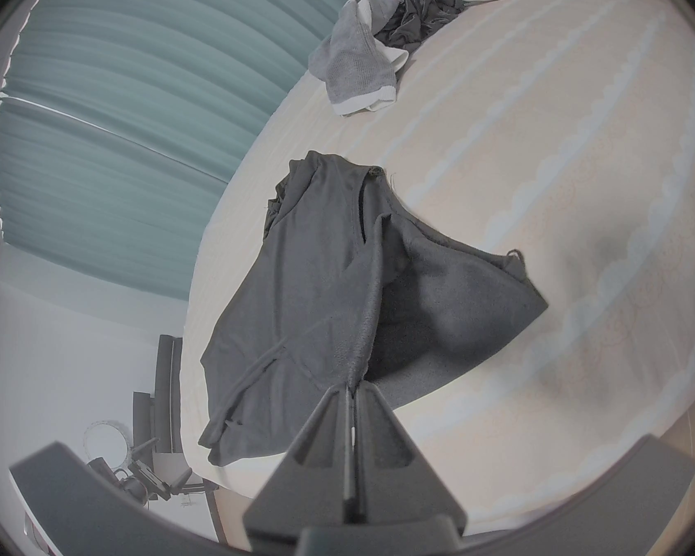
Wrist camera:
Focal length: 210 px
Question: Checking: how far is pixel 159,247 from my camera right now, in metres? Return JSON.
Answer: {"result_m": 1.558}

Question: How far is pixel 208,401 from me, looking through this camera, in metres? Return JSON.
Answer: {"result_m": 0.416}

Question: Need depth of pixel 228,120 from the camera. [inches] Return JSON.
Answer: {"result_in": 42.5}

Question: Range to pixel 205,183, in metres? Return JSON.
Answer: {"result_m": 1.332}

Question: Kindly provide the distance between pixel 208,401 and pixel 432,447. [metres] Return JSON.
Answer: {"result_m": 0.529}

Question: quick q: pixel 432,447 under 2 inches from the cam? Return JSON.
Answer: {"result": false}

